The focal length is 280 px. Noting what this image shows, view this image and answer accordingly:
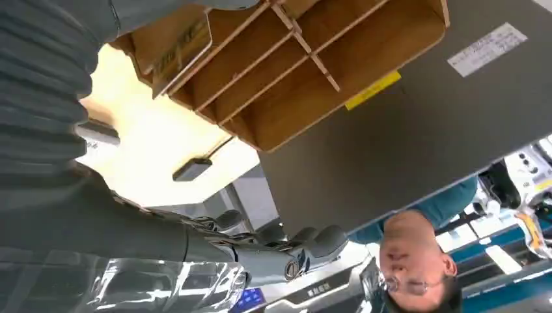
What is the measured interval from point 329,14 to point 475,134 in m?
0.192

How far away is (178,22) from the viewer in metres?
0.188

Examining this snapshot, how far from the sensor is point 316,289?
6212 mm

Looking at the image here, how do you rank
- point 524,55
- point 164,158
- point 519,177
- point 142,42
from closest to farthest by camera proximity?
point 142,42
point 524,55
point 164,158
point 519,177

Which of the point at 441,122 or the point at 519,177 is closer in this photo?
the point at 441,122

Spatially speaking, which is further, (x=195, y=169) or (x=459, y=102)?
(x=195, y=169)

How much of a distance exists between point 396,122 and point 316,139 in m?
0.096

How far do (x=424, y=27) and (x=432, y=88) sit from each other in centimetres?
9.9

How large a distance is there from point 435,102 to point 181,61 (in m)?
0.268

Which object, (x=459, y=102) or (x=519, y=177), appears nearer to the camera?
(x=459, y=102)

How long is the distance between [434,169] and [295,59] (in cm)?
18.6

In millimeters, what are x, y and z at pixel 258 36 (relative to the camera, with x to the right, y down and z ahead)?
(-14, -93, 214)

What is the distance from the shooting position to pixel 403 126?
1.034 ft

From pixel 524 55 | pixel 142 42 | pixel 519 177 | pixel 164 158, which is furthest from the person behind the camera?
pixel 519 177

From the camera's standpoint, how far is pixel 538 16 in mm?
281

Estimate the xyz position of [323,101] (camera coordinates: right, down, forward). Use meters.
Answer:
(0.044, -0.054, 0.263)

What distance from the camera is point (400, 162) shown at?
308 mm

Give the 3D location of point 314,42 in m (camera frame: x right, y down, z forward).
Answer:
(0.029, -0.090, 0.218)

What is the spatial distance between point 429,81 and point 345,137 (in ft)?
0.363

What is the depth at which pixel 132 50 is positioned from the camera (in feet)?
0.680

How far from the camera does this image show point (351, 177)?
0.328m

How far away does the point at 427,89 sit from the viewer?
31.4 centimetres

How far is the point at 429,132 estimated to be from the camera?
0.989ft
